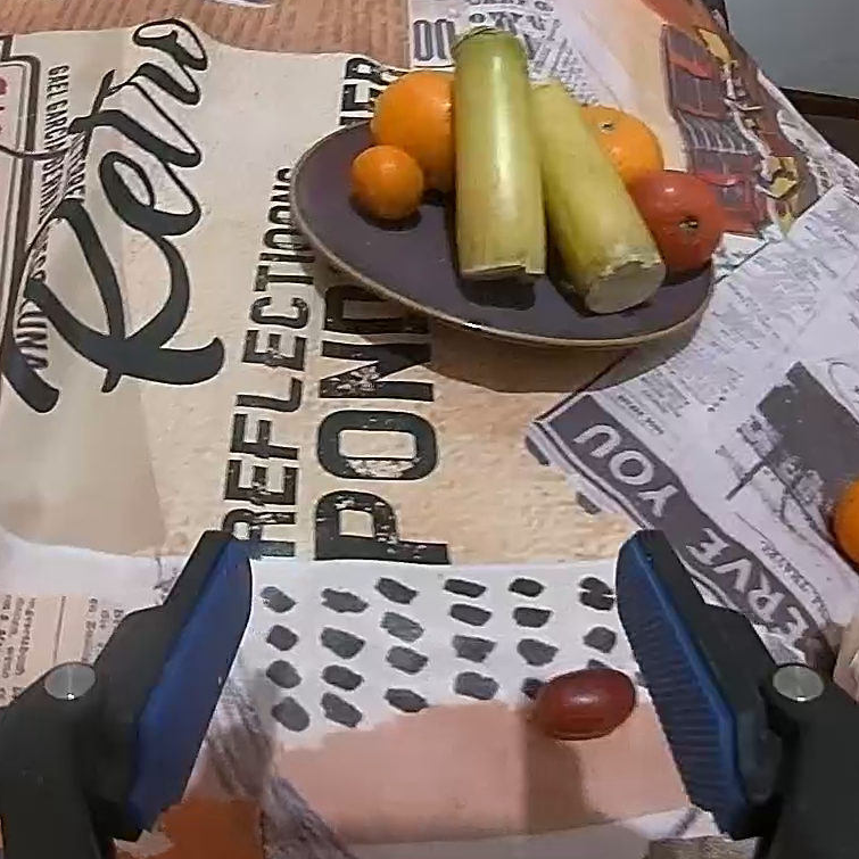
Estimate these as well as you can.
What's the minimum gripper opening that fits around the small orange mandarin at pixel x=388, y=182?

about 3.1 cm

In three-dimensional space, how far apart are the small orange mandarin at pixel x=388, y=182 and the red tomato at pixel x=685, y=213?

about 12.7 cm

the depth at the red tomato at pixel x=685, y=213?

about 28.0 cm

